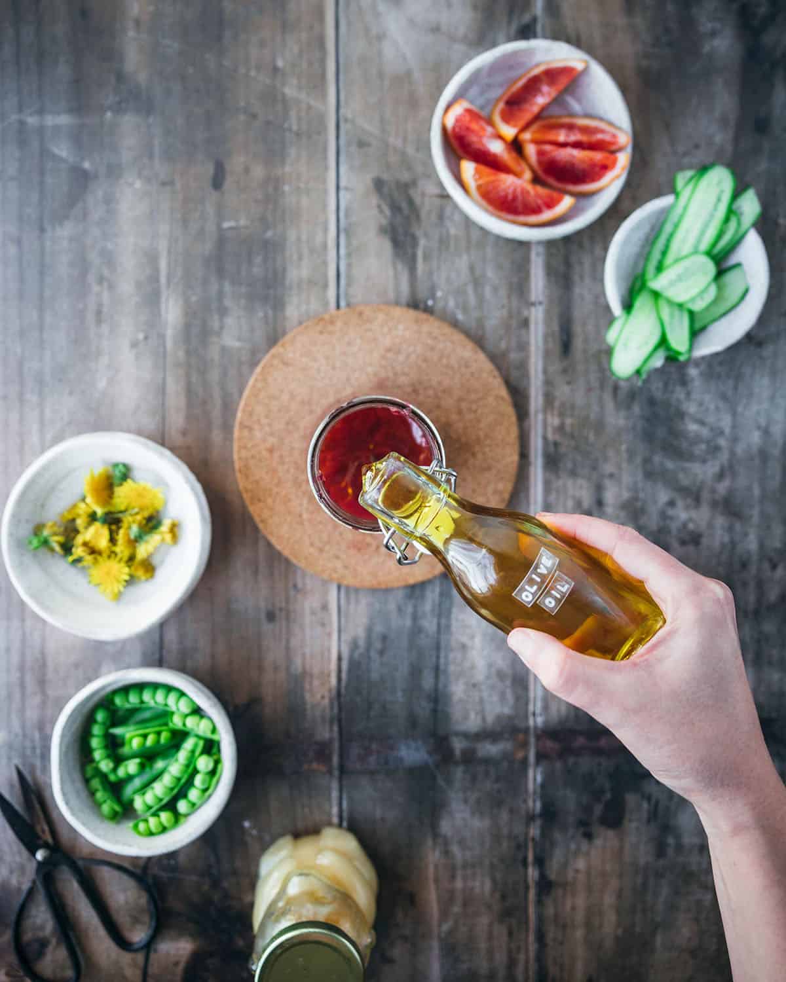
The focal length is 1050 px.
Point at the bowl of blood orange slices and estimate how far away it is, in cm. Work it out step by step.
Location: (532, 141)
Endpoints: (485, 52), (580, 227)
Apparent size = √((580 − 485)² + (227 − 52)²) = 199 px
True size ≈ 13.0 cm
Distance from the camera = focal length × true size ÷ apparent size = 1050 × 13.0 ÷ 199 = 68.6 cm
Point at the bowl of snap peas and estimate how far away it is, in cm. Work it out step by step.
Location: (143, 760)
Endpoints: (88, 840), (196, 681)
Apparent size = √((196 − 88)² + (840 − 681)²) = 192 px
True size ≈ 12.3 cm
Distance from the camera = focal length × true size ÷ apparent size = 1050 × 12.3 ÷ 192 = 67.3 cm
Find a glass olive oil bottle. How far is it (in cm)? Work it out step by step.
Location: (516, 565)
Endpoints: (363, 480), (648, 639)
Apparent size = √((648 − 363)² + (639 − 480)²) = 326 px
True size ≈ 16.9 cm
Distance from the camera = focal length × true size ÷ apparent size = 1050 × 16.9 ÷ 326 = 54.4 cm
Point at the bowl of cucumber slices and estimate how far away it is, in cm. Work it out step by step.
Location: (686, 274)
Endpoints: (623, 378), (735, 178)
Apparent size = √((735 − 623)² + (378 − 178)²) = 229 px
True size ≈ 14.9 cm
Distance from the camera = focal length × true size ÷ apparent size = 1050 × 14.9 ÷ 229 = 68.3 cm
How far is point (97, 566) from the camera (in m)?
0.674
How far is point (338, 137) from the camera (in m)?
0.706
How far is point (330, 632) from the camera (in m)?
0.713
